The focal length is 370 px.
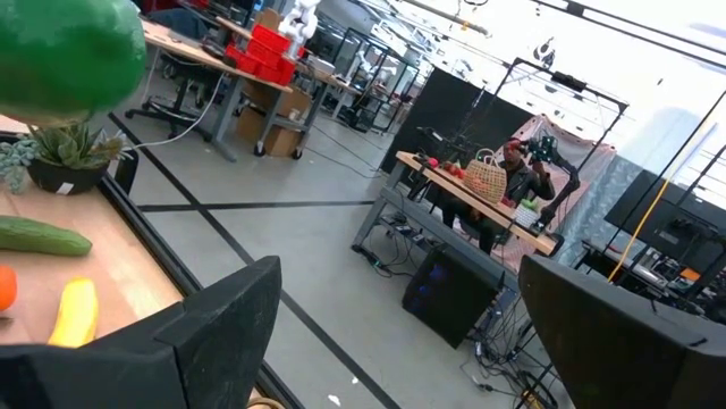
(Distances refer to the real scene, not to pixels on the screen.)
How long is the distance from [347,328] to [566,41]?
3789 mm

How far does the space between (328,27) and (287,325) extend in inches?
174.11

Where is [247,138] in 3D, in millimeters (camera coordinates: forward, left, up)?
(3656, 1170, 682)

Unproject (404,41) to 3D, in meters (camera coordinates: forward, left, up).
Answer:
(4.920, -0.534, 2.220)

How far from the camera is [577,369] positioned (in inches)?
3.21

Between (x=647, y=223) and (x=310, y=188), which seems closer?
(x=647, y=223)

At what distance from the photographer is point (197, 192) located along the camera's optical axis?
2438 millimetres

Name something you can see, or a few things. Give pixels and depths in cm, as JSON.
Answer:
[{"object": "cucumber", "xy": [41, 236], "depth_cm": 42.8}, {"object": "banana", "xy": [73, 312], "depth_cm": 35.9}]

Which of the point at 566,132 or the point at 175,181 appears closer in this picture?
the point at 175,181

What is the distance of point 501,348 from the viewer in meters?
2.524

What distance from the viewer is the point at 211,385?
0.226 feet

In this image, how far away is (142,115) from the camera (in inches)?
118.91

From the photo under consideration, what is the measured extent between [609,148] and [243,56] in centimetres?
308.9

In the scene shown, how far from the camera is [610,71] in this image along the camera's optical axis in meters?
3.601

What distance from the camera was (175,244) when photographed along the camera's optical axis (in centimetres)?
187.9

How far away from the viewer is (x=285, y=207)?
9.560ft

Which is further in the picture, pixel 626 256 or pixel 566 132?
pixel 566 132

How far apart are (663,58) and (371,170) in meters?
3.336
